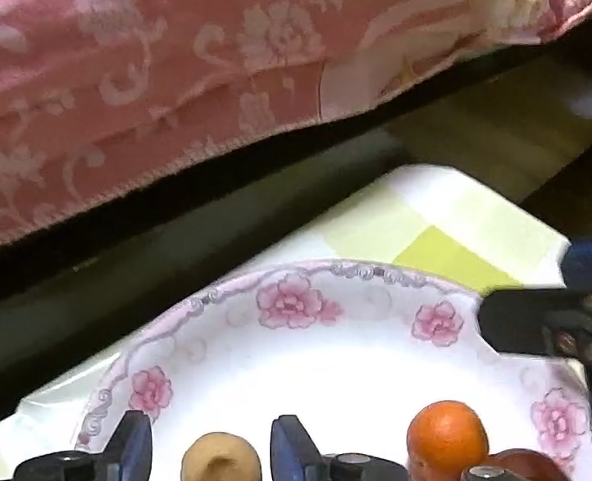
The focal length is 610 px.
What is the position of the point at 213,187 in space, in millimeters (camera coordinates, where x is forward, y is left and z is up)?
(248, 33, 22)

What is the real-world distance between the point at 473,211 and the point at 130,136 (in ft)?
0.597

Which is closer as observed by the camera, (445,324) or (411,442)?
(411,442)

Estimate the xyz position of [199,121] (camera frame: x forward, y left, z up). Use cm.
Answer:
(23.4, 3.7, 4.7)

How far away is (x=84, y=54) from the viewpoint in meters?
0.192

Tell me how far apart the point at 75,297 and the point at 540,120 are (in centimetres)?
40.5

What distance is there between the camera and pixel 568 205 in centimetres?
84.6

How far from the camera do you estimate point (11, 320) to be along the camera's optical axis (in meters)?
0.201

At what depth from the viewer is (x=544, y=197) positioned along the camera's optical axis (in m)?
0.857

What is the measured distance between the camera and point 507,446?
0.677 ft

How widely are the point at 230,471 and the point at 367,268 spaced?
0.318 ft

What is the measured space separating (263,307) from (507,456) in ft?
0.349

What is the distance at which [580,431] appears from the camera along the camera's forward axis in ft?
0.628

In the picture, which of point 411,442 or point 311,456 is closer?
point 311,456

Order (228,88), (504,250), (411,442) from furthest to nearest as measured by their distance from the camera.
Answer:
(504,250)
(228,88)
(411,442)

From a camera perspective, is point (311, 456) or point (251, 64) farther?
point (251, 64)

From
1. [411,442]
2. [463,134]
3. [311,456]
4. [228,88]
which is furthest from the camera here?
[463,134]

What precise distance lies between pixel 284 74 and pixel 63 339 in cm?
14.3

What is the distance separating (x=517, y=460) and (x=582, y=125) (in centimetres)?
50.3

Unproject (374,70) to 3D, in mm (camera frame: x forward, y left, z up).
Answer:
(292, -40, 84)

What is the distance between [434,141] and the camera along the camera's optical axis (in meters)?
0.354

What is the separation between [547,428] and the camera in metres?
0.202

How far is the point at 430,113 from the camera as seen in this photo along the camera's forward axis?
338 mm
